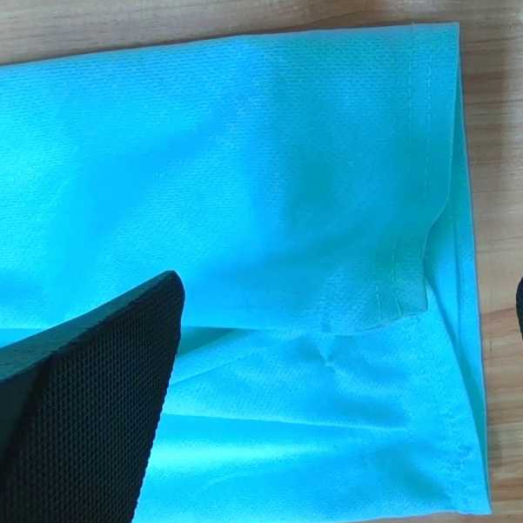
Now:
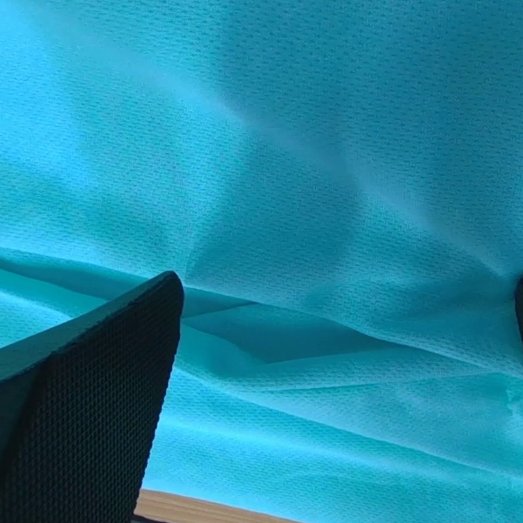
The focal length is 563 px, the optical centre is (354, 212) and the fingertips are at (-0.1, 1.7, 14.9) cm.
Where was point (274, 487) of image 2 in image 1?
[194, 501]
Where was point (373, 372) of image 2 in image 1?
[206, 359]
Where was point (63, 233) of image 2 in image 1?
out of view
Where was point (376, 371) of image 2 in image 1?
[208, 358]
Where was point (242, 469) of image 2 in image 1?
[164, 493]
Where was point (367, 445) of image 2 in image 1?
[249, 438]
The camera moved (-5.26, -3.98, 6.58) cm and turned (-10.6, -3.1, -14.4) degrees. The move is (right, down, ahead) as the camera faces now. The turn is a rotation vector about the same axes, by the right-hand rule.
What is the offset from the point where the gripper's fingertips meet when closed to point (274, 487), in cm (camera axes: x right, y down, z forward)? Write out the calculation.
Same point in image 1: (194, 501)
Lens distortion: small
Corrected for the turn = (194, 501) rotated by (10.6, 3.1, 14.4) degrees = (187, 337)
Disparity in y = 337 − 487 = -150 px
Pixels from centre = 337 − 212 = 125 px
Depth = (focal length × move down − pixels from centre × move ahead) / disparity = (563 × (-3.98) − 125 × 6.58) / (-150) = (-2240.74 − 822.5) / (-150) = -3063.24 / (-150) = 20.4 cm
Right of the camera = (x − centre x) × depth / focal length = (274 − 354) × 20.4 / 563 = -2.9 cm
Down from the camera = (y − centre y) × depth / focal length = (487 − 212) × 20.4 / 563 = 10.0 cm
Offset = (right, down, depth) − fingertips = (-2.9, 10.0, 20.4) − (-0.1, 1.7, 14.9) = (-2.8, 8.3, 5.5) cm
If I closed now, would that point be between the fingertips? no
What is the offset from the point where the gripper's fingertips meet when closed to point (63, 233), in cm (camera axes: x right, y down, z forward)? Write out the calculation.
Same point in image 1: out of view, so can't triangulate
Depth by eye ≈ 15.5 cm
Right of the camera = (x − centre x) × depth / focal length = (63 − 354) × 15.5 / 563 = -8.0 cm
Down from the camera = (y − centre y) × depth / focal length = (233 − 212) × 15.5 / 563 = 0.6 cm
Offset = (right, down, depth) − fingertips = (-8.0, 0.6, 15.5) − (-0.1, 1.7, 14.9) = (-7.9, -1.1, 0.6) cm
If I closed now, would that point be between the fingertips? no
